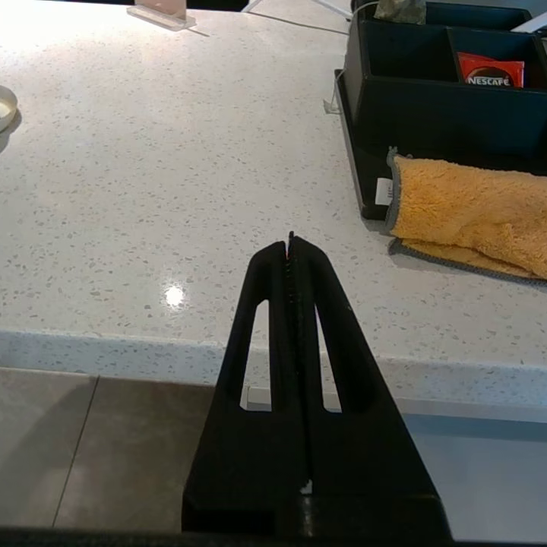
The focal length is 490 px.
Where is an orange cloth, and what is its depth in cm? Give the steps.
Location: (504, 220)
Edge pixels: (490, 270), (514, 170)
Size in pixels = √((514 − 490)² + (270 − 170)²) = 103 px
Real size ≈ 6.8 cm
Depth = focal length × real size ÷ size in pixels = 490 × 6.8 ÷ 103 = 32.3 cm
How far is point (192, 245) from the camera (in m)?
0.33
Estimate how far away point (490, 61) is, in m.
0.43
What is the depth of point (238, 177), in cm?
38.3
